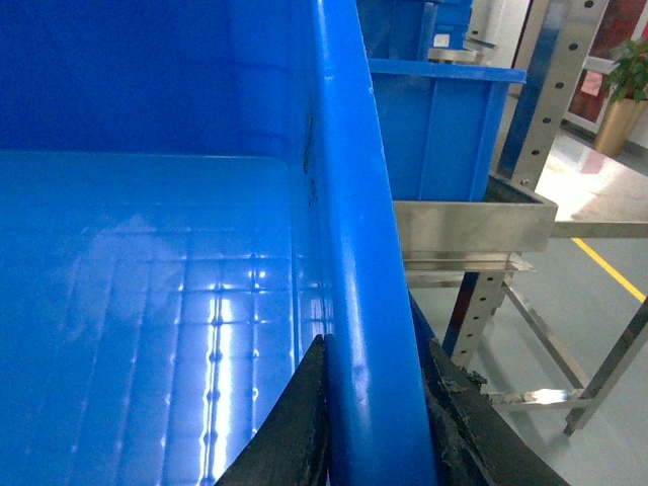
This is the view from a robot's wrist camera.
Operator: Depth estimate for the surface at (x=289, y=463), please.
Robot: Approx. 0.063 m.
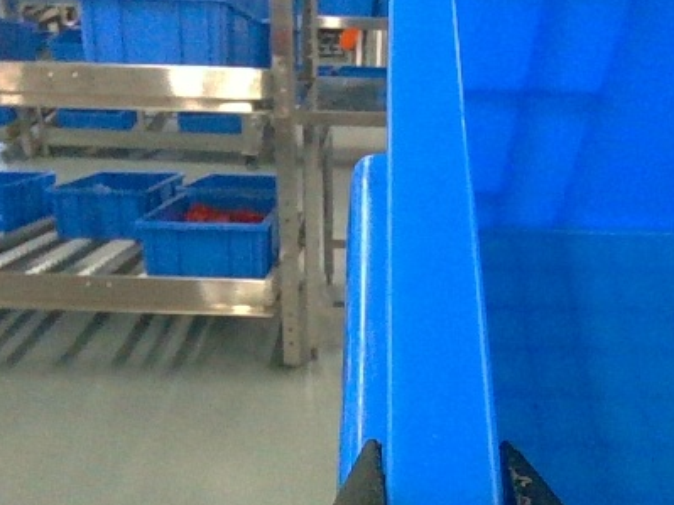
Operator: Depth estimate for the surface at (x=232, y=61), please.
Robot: Approx. 1.655 m.
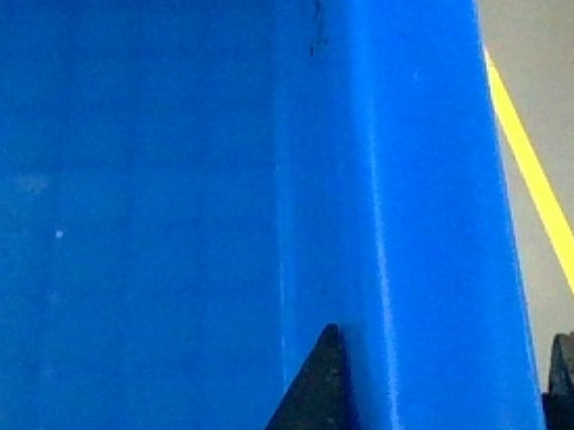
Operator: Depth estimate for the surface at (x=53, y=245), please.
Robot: Approx. 0.242 m.
